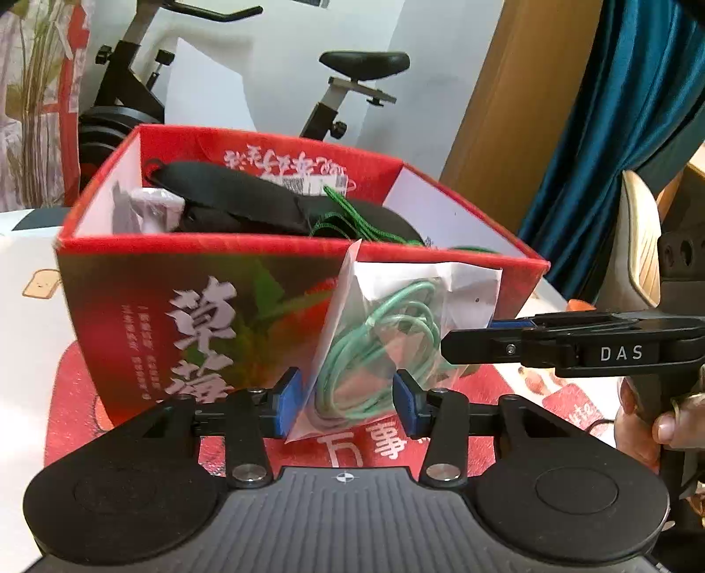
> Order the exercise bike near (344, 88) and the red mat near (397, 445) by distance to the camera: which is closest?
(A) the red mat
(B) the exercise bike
A
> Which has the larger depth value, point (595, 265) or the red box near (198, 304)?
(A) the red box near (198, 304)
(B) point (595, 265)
B
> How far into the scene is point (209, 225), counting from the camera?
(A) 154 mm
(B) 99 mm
A
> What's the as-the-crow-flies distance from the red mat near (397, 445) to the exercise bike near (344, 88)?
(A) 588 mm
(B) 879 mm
B
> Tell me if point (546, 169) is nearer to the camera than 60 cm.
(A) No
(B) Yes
A
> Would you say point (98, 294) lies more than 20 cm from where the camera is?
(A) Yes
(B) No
B
